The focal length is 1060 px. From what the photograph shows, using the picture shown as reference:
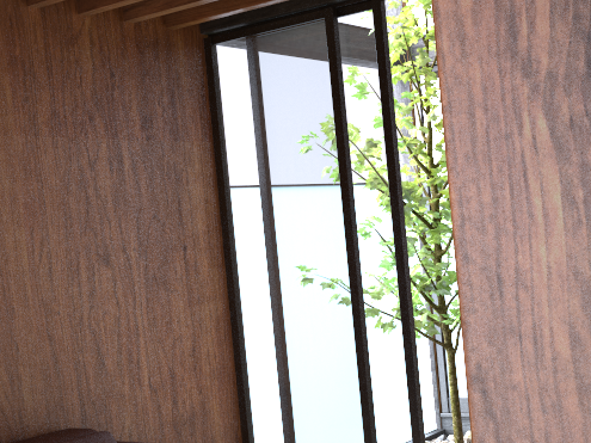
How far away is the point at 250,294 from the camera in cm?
521

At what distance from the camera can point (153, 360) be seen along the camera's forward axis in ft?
15.7

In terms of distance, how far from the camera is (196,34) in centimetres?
525

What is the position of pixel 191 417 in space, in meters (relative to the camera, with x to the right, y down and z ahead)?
(-0.49, 0.93, 4.97)

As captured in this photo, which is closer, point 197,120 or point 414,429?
point 414,429

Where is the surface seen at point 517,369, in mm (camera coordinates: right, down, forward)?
(62, 41, 294)

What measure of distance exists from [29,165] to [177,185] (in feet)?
2.92

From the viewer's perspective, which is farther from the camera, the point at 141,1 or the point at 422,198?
the point at 422,198

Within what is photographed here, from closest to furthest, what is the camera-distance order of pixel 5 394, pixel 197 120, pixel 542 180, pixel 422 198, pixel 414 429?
pixel 542 180 → pixel 5 394 → pixel 414 429 → pixel 197 120 → pixel 422 198

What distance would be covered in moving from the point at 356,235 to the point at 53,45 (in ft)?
5.14

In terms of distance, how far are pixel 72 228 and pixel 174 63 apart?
1.07 m

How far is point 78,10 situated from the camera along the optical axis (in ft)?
15.1

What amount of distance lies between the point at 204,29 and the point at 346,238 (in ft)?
4.25

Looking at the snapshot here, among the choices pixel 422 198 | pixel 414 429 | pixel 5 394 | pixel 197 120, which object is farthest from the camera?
pixel 422 198

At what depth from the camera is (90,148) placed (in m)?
4.60

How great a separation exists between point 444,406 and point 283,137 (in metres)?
2.68

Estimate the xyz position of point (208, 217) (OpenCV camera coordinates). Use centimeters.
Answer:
(-43, -2, 520)

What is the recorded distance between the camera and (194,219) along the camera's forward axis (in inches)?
201

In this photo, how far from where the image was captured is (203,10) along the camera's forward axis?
16.2ft

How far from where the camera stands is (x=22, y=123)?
431 centimetres

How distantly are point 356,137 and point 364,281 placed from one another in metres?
0.66

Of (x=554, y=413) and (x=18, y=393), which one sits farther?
(x=18, y=393)

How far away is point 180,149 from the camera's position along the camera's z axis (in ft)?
16.7
